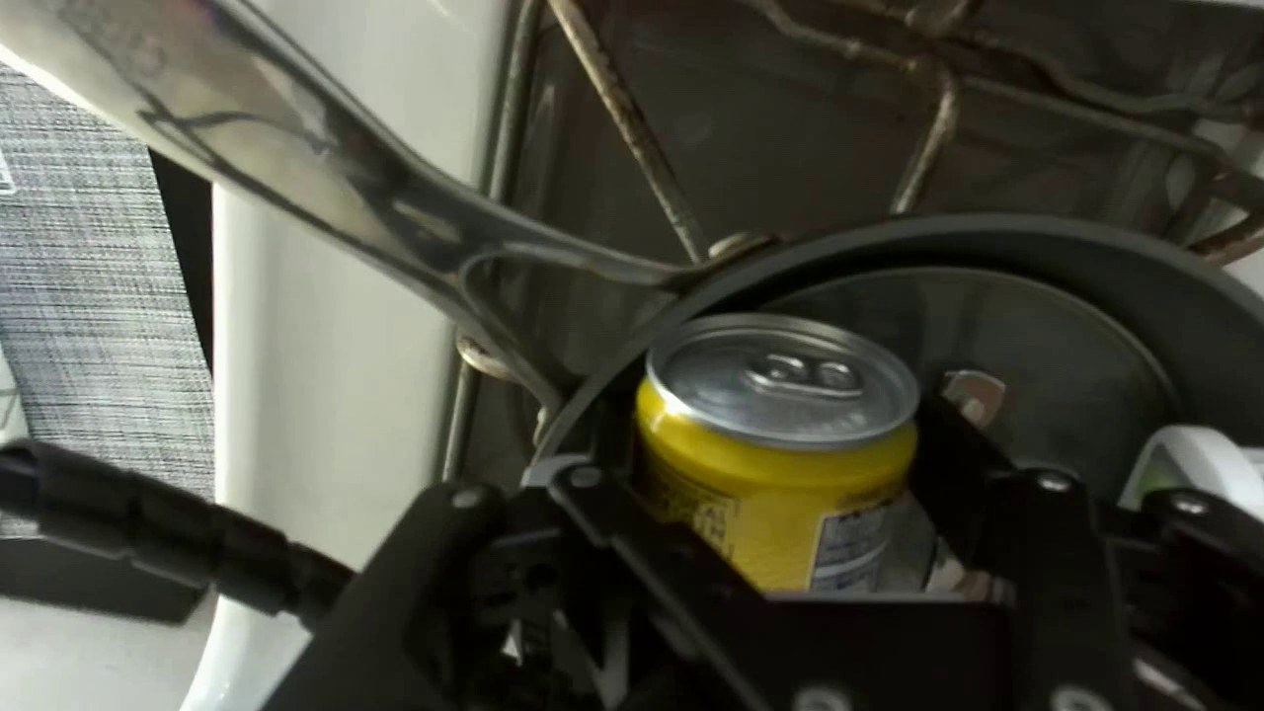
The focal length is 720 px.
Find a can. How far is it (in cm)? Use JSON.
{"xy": [769, 522], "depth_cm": 13.0}
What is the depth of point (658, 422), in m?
0.14
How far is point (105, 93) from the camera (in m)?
0.10
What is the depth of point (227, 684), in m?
0.28
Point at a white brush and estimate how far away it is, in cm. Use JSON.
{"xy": [1200, 460], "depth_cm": 16.4}
